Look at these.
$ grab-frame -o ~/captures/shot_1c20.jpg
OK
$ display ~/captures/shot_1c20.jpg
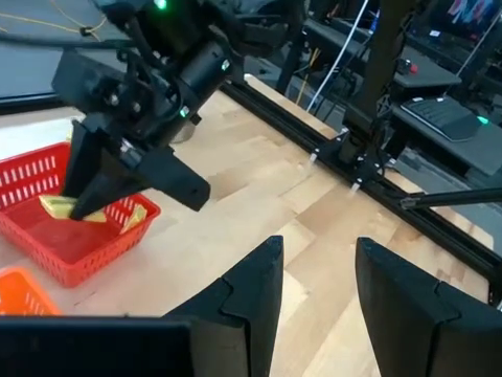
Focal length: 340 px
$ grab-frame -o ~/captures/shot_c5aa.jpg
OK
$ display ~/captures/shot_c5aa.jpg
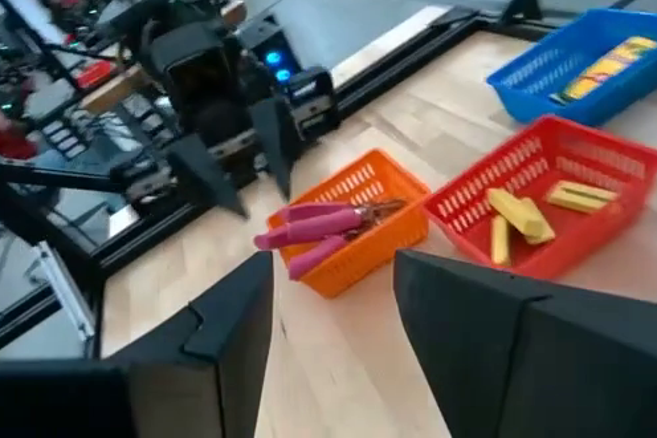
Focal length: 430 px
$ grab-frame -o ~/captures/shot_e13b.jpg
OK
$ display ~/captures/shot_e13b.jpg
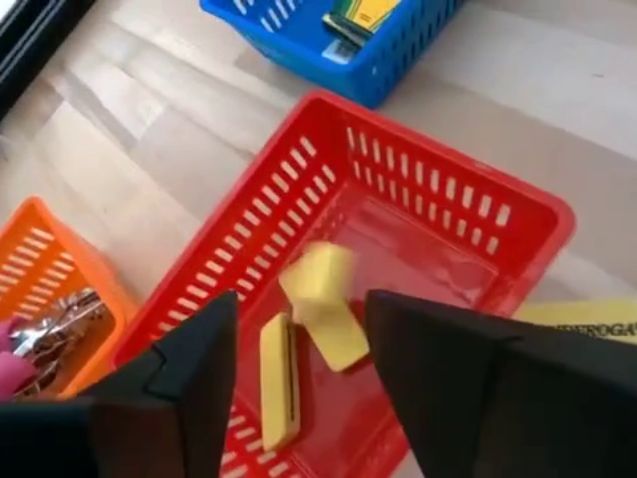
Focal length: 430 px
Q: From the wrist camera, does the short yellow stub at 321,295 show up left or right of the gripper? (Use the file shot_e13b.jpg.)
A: Pretty sure it's right.
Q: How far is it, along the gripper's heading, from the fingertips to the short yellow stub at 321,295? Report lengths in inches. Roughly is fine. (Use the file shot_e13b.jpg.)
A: 3 inches along the approach axis.
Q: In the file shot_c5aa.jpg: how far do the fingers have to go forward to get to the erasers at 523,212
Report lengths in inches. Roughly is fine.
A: 10 inches more.
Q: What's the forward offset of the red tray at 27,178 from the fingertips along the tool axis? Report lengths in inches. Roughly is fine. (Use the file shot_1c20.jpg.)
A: 10 inches forward.
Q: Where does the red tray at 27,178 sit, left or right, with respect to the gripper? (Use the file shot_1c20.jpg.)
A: Looks like left.
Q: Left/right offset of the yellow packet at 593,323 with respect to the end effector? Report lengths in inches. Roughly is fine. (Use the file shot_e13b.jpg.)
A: That's 4 inches to the right.
